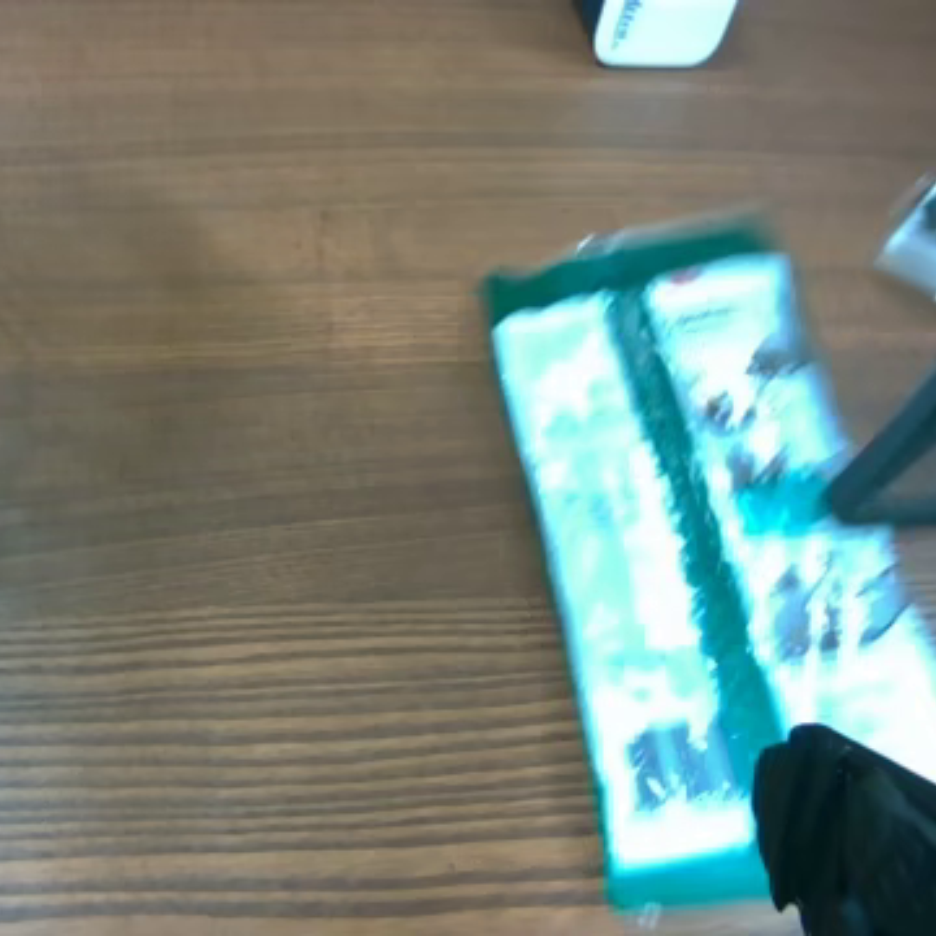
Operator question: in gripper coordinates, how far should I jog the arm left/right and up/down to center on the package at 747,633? right 14.2 centimeters and down 12.4 centimeters
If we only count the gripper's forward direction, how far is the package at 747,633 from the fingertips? ~19.0 centimeters
